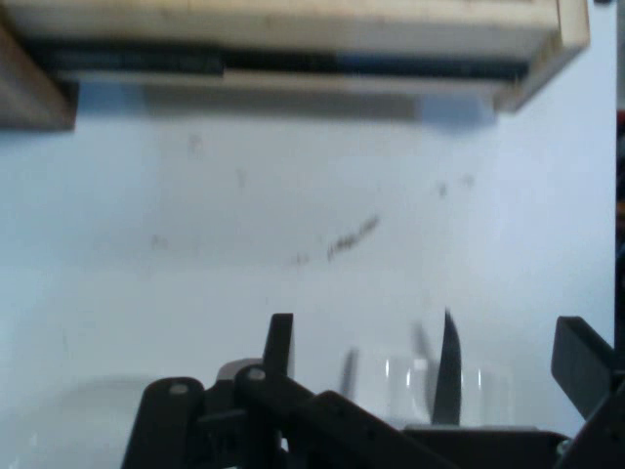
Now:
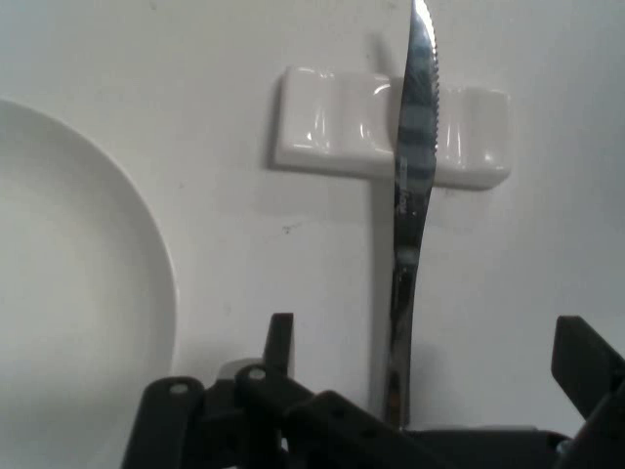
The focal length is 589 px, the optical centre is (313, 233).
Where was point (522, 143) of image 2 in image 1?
[519, 405]
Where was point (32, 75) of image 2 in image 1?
[187, 347]
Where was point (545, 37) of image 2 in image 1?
[535, 328]
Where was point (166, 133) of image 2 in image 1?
hidden
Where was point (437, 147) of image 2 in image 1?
[459, 414]
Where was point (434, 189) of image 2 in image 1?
hidden
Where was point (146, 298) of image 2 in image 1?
out of view
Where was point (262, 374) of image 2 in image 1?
on the gripper
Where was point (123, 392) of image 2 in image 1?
out of view
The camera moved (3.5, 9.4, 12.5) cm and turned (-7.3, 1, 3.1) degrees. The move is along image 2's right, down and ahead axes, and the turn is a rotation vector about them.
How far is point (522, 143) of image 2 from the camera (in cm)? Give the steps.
Same point in image 1: (519, 405)
Lens distortion: small
Corrected for the turn = (519, 405) rotated by (7.3, -1, -3.1) degrees = (509, 315)
Shift in y = 315 - 143 = 172 px
Pixels from centre = 315 - 233 = 82 px
Depth = (focal length * move down - pixels from centre * move ahead) / shift = (589 * 9.4 - 82 * 12.5) / 172 = (5536.6 - 1025) / 172 = 4511.6 / 172 = 26.2 cm
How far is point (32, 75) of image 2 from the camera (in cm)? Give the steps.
Same point in image 1: (187, 347)
Lens distortion: small
Corrected for the turn = (187, 347) rotated by (7.3, -1, -3.1) degrees = (183, 278)
Shift in y = 278 - 75 = 203 px
Pixels from centre = 278 - 233 = 45 px
Depth = (focal length * move down - pixels from centre * move ahead) / shift = (589 * 9.4 - 45 * 12.5) / 203 = (5536.6 - 562.5) / 203 = 4974.1 / 203 = 24.5 cm
